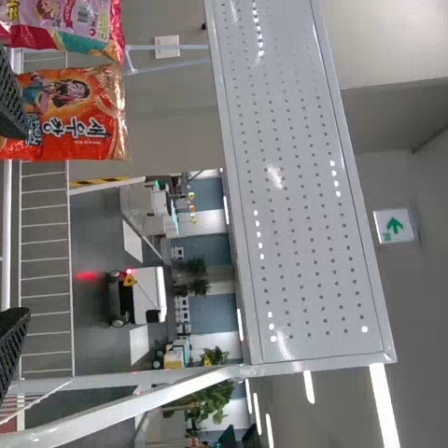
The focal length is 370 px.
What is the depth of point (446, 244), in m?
2.119
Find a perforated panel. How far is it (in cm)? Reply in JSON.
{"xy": [299, 187], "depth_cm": 54.3}
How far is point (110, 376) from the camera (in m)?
0.501
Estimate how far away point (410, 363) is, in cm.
223.9
